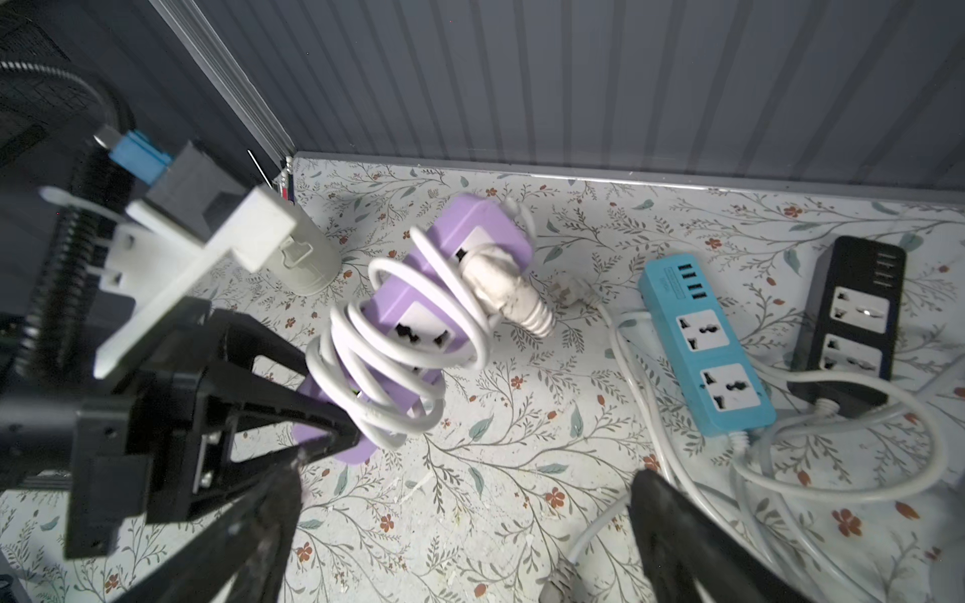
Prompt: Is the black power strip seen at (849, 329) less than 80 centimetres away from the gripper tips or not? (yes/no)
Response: yes

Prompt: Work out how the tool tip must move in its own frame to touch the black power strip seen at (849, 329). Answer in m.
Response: right: 0.322, down: 0.064 and forward: 0.185

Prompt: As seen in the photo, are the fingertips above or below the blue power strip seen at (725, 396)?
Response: below

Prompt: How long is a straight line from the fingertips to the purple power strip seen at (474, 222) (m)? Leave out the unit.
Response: 0.116

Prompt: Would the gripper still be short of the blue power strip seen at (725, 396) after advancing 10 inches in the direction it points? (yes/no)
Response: no

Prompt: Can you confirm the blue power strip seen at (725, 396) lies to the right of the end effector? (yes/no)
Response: yes

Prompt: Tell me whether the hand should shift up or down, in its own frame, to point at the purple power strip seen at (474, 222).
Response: up

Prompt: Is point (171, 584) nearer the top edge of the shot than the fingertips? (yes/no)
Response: no

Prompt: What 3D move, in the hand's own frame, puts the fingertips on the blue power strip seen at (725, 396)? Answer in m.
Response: right: 0.214, down: 0.109 and forward: 0.157

